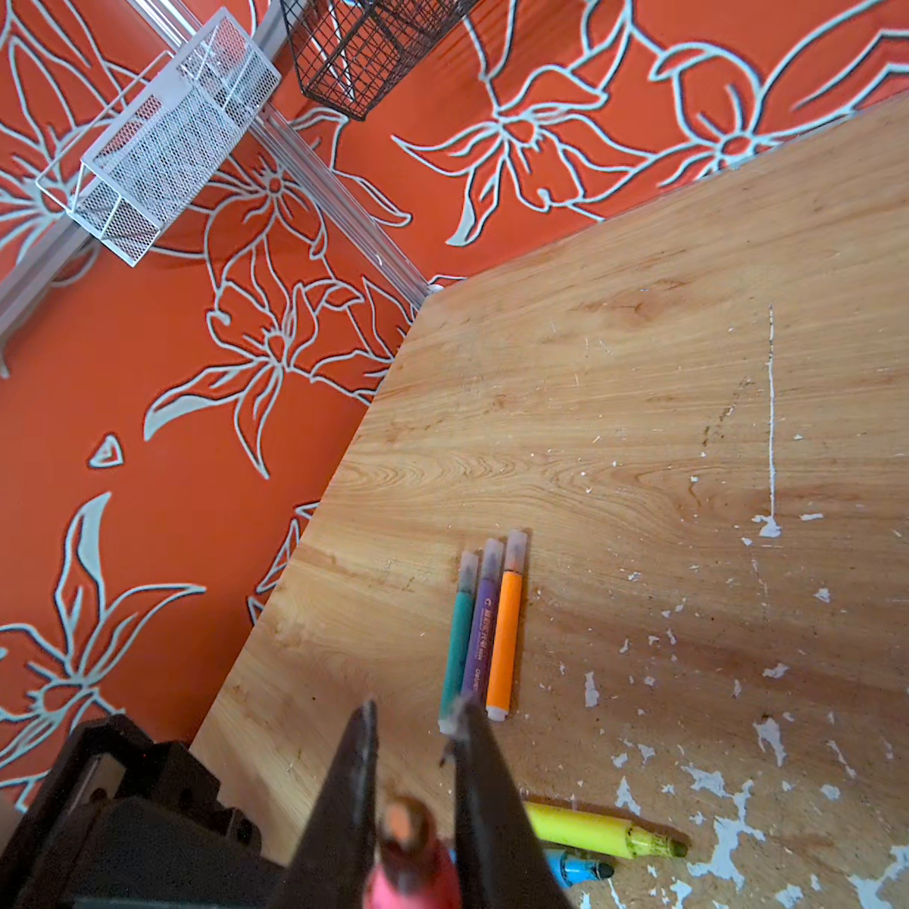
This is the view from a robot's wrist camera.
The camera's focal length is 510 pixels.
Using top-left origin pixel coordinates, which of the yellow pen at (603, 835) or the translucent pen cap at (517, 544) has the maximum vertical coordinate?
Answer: the yellow pen
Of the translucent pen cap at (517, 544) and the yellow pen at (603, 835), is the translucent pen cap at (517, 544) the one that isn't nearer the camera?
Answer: yes
